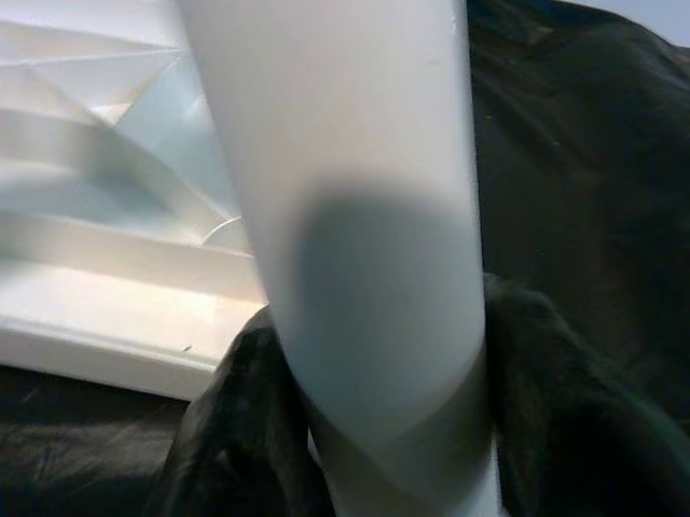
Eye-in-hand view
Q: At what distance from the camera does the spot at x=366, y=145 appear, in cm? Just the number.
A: 5.6
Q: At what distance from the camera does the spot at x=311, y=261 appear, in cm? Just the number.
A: 5.9
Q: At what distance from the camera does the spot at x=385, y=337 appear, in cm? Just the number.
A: 6.0
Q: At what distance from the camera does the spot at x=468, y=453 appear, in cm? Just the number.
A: 7.0
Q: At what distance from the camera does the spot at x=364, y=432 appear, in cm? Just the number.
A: 6.7
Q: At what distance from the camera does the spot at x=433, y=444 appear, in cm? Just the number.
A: 6.7
